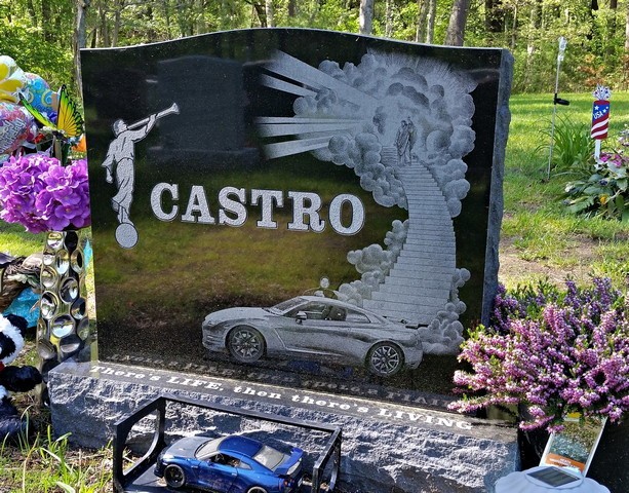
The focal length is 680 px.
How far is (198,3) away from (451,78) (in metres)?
28.5

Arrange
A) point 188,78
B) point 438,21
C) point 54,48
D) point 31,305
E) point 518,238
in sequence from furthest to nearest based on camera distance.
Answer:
point 438,21, point 54,48, point 518,238, point 31,305, point 188,78

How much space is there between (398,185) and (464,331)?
68 cm

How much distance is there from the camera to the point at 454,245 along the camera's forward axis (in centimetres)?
283

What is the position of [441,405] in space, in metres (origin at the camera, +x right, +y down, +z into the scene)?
(0.55, 0.68, 2.95)

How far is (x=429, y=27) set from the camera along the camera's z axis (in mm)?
21781

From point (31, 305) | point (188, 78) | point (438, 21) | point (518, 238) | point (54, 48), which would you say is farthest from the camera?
point (438, 21)

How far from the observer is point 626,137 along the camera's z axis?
7.47 metres

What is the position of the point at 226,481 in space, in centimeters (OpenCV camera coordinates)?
(-32, 85, 247)

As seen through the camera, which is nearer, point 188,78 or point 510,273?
point 188,78

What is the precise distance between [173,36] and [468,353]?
3350 cm

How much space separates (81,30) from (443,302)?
1123cm

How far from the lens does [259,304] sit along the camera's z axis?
316 centimetres

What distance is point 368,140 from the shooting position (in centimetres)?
285

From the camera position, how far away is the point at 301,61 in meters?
2.89

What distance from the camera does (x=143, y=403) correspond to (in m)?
3.10

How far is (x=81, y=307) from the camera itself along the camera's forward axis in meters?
3.54

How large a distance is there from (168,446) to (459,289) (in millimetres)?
1391

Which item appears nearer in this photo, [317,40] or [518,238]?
[317,40]

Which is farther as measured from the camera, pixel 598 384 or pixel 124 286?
pixel 124 286

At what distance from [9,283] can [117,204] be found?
167cm

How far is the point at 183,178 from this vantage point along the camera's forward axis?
3178 mm

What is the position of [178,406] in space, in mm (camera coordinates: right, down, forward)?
(-615, 719, 3074)
